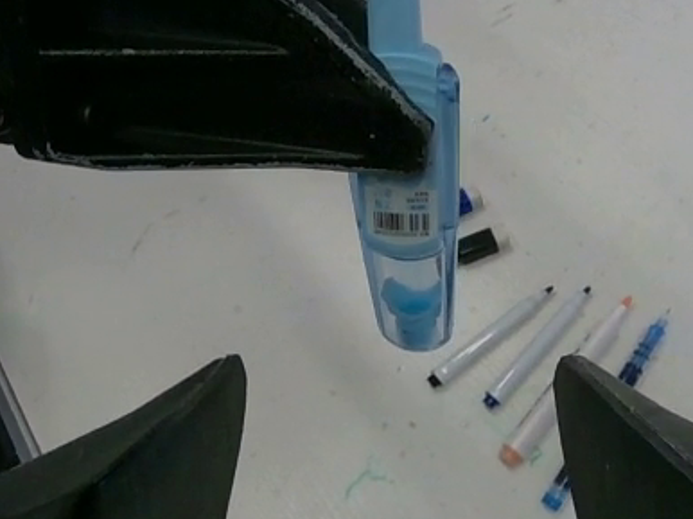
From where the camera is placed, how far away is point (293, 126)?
5.71 inches

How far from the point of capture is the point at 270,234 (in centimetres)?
46.5

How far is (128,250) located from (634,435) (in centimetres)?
43.9

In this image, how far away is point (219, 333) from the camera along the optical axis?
17.46 inches

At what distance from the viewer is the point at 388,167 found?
14.5 centimetres

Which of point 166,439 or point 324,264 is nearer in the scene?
point 166,439

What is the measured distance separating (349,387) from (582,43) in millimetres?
273

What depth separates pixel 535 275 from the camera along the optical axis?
40.0cm

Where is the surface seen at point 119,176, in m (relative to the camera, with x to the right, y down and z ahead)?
(-0.163, -0.060, 0.525)

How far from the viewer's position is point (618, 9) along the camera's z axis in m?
0.464

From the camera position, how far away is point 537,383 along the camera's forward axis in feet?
1.225

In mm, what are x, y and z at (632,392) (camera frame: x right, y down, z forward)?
(47, 22, 113)

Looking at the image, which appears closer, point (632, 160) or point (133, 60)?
point (133, 60)

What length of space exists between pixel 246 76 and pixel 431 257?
5.7cm

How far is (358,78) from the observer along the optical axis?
0.448ft

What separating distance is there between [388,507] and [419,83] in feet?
0.923

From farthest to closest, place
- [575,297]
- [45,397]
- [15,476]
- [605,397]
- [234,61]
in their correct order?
[45,397]
[575,297]
[234,61]
[605,397]
[15,476]

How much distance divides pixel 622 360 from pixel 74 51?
0.314 m

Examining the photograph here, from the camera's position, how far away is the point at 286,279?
44.7cm

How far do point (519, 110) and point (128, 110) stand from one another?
13.59 inches

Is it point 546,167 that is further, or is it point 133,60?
point 546,167

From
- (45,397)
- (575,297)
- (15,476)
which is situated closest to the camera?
(15,476)

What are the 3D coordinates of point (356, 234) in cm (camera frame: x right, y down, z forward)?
(0.7, -1.6, 44.6)
